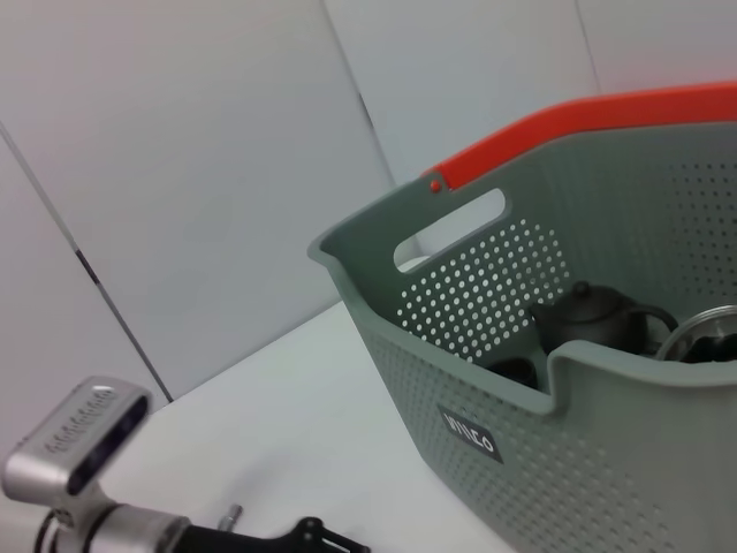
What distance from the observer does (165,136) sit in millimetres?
810

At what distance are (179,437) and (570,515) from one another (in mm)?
551

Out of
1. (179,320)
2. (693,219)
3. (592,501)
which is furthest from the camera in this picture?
(179,320)

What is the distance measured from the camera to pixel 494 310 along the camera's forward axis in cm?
59.3

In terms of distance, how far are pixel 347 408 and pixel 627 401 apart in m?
0.47

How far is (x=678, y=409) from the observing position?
224 millimetres

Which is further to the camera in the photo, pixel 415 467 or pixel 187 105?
pixel 187 105

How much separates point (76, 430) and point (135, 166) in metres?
0.45

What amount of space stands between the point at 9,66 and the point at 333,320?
1.499 ft

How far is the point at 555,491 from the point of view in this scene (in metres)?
0.33

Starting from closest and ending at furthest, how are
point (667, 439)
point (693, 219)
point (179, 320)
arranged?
point (667, 439), point (693, 219), point (179, 320)

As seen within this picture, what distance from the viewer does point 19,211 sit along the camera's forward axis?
0.77 m

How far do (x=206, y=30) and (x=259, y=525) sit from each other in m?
0.54

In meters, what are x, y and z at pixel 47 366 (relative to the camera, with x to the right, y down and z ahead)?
(-0.381, 0.102, 0.819)

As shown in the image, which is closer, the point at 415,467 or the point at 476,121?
the point at 415,467

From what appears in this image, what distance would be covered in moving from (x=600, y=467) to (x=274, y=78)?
0.68 metres

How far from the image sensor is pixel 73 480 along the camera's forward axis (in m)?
0.40

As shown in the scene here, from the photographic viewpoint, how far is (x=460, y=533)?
18.87 inches

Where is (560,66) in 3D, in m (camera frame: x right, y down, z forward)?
(0.155, -0.179, 0.591)

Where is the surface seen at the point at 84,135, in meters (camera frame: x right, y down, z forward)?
(-0.321, -0.159, 0.777)

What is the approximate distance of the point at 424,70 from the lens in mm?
770

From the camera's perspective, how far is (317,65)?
862 mm

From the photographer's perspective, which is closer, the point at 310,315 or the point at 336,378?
the point at 336,378
